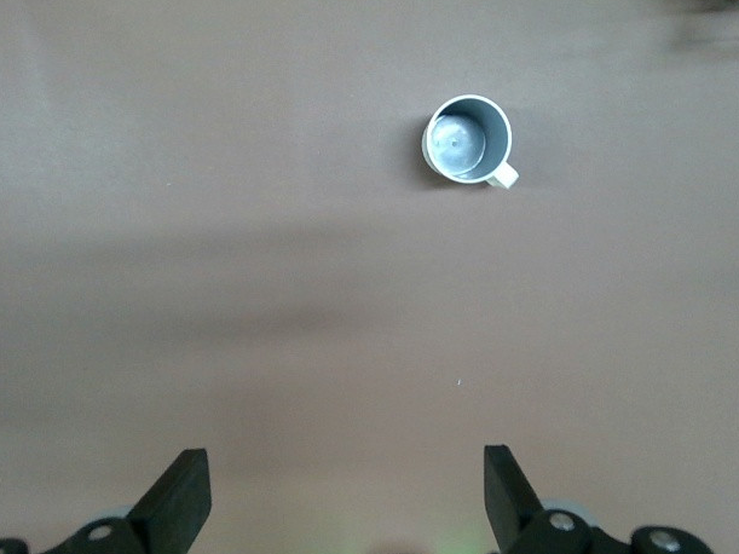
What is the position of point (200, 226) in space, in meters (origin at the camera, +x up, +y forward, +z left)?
(0.060, 0.568, 0.204)

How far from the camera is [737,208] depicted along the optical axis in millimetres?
540

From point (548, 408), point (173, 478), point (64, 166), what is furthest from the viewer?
point (548, 408)

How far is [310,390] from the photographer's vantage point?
2.018 feet

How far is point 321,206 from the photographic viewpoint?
1.829 feet

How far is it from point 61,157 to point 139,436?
371mm

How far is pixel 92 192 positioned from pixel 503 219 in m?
0.491

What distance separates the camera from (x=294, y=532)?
0.672 m

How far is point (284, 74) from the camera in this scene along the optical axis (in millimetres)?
524

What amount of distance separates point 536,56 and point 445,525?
2.044 feet

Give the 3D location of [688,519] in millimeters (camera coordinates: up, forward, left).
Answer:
(-345, 646, -455)

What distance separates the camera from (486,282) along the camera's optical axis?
573mm

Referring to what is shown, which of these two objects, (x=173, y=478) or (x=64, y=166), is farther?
(x=64, y=166)

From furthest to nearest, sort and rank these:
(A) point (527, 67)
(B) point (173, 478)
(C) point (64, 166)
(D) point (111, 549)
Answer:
(C) point (64, 166) > (A) point (527, 67) > (B) point (173, 478) > (D) point (111, 549)

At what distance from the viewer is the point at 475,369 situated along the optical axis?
60.1 centimetres

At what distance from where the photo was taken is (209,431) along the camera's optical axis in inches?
24.98

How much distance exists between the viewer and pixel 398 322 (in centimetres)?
58.9

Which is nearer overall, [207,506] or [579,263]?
[207,506]

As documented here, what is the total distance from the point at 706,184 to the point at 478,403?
1.247ft

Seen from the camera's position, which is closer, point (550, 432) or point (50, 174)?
point (50, 174)

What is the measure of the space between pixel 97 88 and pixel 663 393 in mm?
788

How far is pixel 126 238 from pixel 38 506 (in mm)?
427

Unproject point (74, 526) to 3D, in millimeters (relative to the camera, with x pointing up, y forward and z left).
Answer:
(-363, 678, 429)
